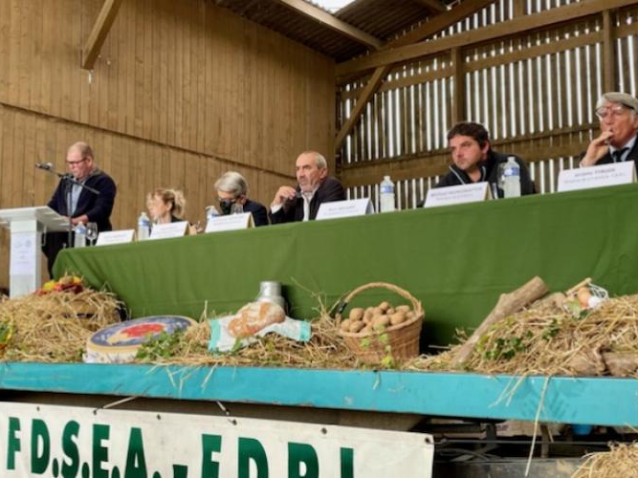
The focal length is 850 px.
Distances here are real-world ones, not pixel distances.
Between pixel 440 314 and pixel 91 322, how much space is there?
5.58 feet

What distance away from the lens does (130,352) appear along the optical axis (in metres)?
3.09

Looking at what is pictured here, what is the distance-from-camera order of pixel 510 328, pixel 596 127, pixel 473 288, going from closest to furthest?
1. pixel 510 328
2. pixel 473 288
3. pixel 596 127

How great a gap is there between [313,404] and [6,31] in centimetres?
670

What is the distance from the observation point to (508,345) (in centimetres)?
228

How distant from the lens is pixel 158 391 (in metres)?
2.91

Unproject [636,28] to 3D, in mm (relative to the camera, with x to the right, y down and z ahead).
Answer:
(3759, -2501, 10271)

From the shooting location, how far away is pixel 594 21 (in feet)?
34.8

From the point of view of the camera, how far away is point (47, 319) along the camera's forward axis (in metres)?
3.79

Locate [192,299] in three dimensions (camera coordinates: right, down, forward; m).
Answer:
(-0.56, 0.27, 3.72)

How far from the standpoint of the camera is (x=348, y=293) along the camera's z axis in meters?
3.16

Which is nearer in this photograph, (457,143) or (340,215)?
(340,215)

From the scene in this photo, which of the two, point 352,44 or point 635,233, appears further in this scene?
point 352,44

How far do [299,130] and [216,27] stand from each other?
1954mm

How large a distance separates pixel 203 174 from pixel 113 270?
6.08 metres

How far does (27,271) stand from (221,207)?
123 centimetres

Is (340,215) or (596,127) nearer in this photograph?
(340,215)

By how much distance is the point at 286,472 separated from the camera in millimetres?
2492

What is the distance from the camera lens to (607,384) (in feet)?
6.63

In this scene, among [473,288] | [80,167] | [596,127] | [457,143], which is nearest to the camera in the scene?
[473,288]

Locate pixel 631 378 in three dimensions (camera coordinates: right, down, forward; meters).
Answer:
(0.72, 0.32, 2.00)

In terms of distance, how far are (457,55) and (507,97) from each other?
899 millimetres

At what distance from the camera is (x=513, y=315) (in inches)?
93.8
